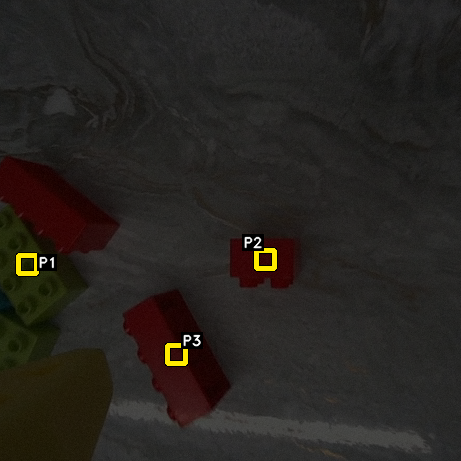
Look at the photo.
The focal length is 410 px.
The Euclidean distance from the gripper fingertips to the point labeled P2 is 10.8 centimeters.
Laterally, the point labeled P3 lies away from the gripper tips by 5.7 centimeters left.
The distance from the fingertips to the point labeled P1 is 20.1 centimeters.
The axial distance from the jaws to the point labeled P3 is 8.2 centimeters.
